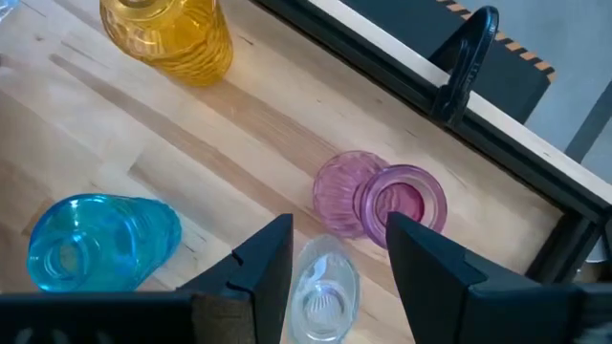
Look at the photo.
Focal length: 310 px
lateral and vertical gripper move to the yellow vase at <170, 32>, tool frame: left 95 mm, up 69 mm
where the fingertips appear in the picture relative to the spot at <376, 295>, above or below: above
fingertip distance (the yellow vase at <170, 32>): 157 mm
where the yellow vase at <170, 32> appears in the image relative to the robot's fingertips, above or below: above
